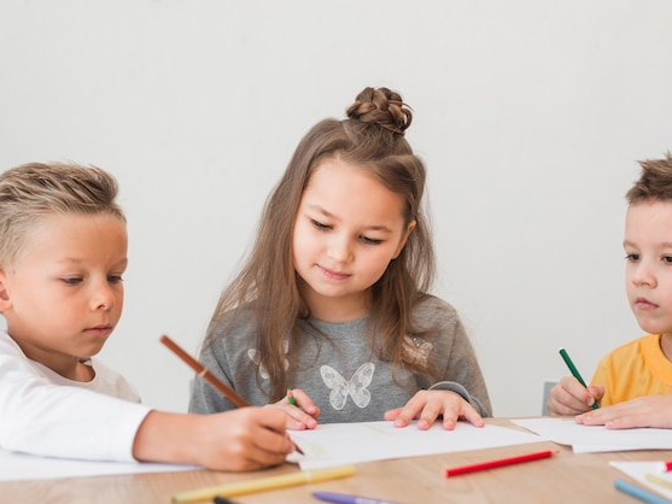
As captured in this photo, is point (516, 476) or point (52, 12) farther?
point (52, 12)

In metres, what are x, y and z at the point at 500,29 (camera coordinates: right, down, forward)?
(0.39, -0.53, 1.93)

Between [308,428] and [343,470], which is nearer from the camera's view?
[343,470]

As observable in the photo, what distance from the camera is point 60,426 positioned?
2.44 ft

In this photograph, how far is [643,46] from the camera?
196 centimetres

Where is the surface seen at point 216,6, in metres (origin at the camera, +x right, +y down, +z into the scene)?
(-0.27, -0.55, 1.84)

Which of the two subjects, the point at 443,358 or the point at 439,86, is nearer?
the point at 443,358

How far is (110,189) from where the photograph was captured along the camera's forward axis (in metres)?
1.07

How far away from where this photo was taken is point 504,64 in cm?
194

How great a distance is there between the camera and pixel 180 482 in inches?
26.8

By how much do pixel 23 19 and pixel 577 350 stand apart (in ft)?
4.93

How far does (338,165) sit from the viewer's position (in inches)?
49.8

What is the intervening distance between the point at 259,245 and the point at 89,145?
2.22 ft

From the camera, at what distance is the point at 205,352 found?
1308 mm

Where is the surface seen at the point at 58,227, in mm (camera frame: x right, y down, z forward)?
(-331, -30, 980)

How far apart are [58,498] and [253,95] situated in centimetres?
135

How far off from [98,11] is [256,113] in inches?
16.1

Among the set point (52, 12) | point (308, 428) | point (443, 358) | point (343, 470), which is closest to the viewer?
point (343, 470)

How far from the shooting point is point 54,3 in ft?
5.93

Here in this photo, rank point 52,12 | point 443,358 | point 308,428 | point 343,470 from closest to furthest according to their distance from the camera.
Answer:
point 343,470 < point 308,428 < point 443,358 < point 52,12

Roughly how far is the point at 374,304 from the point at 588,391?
0.39 meters

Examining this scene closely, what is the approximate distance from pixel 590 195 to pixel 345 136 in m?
0.93

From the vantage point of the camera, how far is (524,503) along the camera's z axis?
658 millimetres
